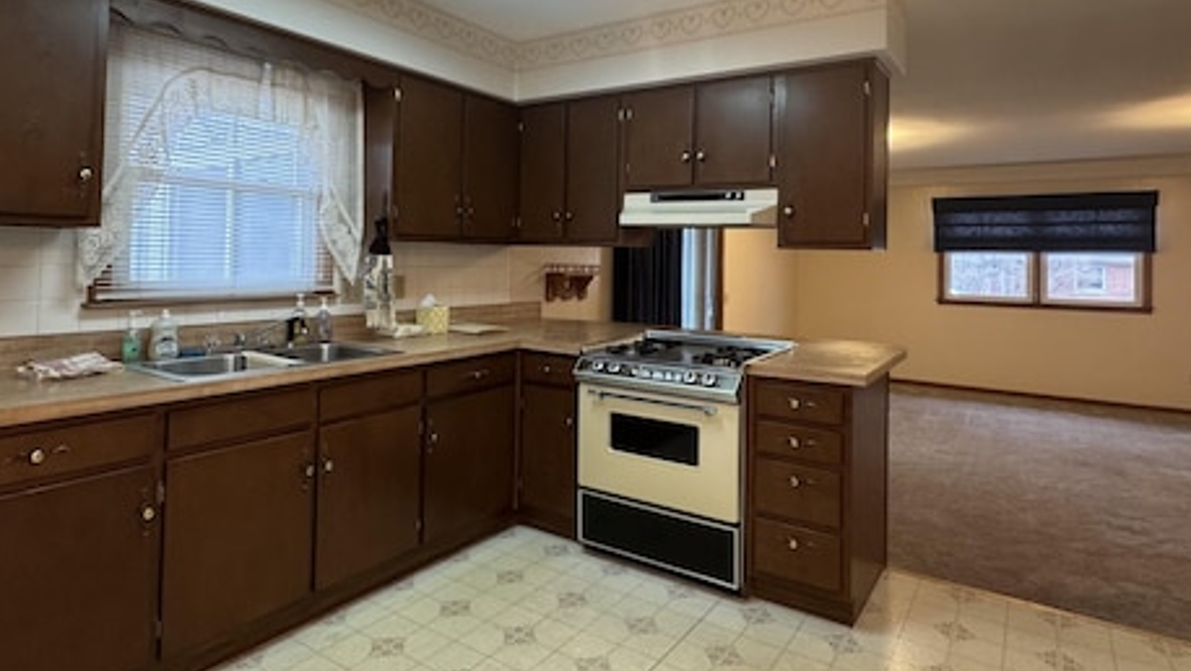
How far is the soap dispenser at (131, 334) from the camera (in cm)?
239.1
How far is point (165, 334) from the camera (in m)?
2.441
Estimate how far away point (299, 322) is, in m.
2.906
